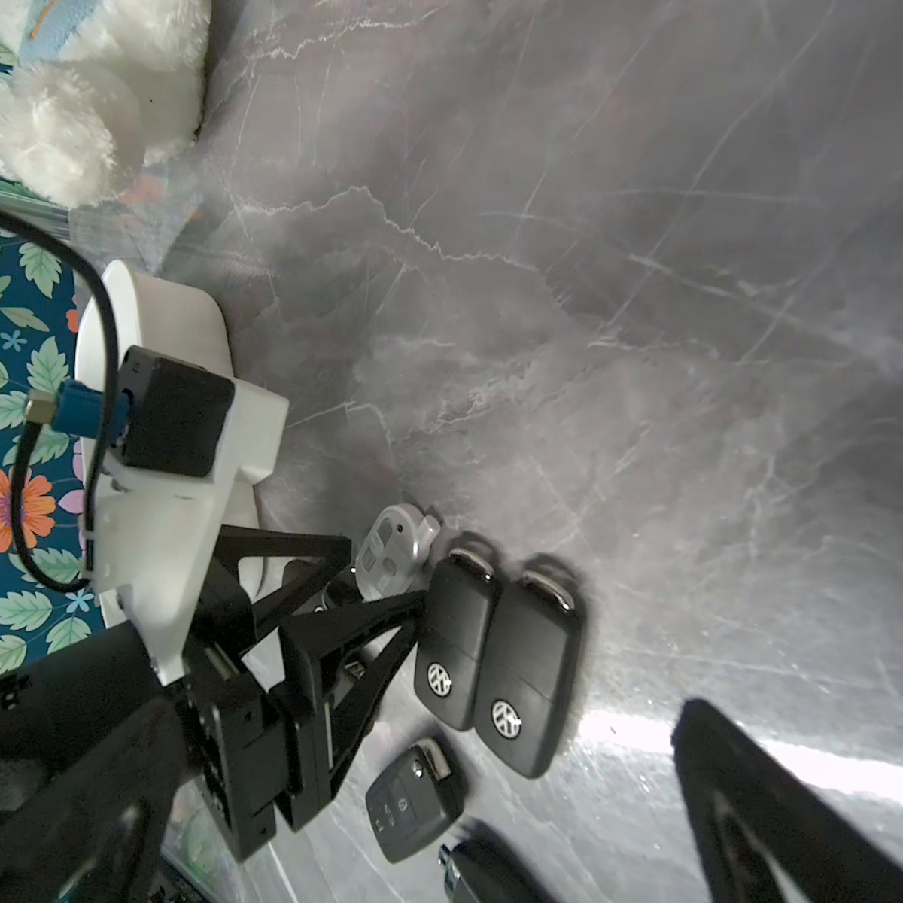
<question>If you convert top-origin pixel y to y-up coordinates using y' = height - y, which has the smaller y', the white plush bear or the black car key @ (533, 644)?
A. the black car key B. the white plush bear</question>
<answer>A</answer>
<question>If objects are stored in an array ordered by image column, with index 0 at the left, which gets index 0: the black car key @ (533, 644) or the white plush bear?
A. the black car key B. the white plush bear</question>
<answer>B</answer>
<question>Copying the photo's arrangement of the black flip key @ (417, 795) and the white plush bear onto a shelf, which side would the white plush bear occupy, right or left?
A. left B. right</question>
<answer>A</answer>
<question>If the robot collected items in top-down order as shown in the photo, which of the black car key @ (533, 644) or the black flip key @ (417, 795) would be collected earlier?
A. the black car key B. the black flip key</question>
<answer>A</answer>
<question>If y counts upward from the bottom of the image, does min(y of the white plush bear, y of the black flip key @ (417, 795)) equal the y of the white plush bear?
A. yes B. no</question>
<answer>B</answer>
